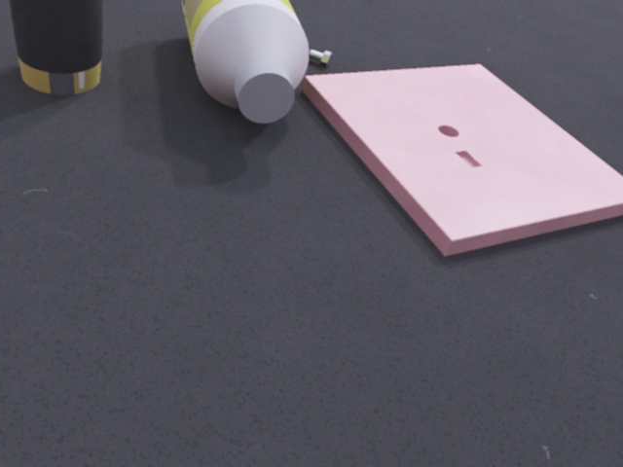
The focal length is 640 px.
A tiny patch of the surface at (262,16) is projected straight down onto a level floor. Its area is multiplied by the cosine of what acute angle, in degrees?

35

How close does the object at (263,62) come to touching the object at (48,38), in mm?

49

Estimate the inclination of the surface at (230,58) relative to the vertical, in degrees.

23

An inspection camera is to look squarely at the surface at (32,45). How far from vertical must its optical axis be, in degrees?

88

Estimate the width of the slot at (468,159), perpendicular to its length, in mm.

8

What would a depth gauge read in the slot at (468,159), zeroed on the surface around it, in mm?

3

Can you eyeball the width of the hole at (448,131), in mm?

13

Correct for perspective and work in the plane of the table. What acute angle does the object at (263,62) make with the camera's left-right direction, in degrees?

76

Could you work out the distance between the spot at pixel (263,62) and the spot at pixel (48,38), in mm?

114

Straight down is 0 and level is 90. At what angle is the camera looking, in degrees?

50

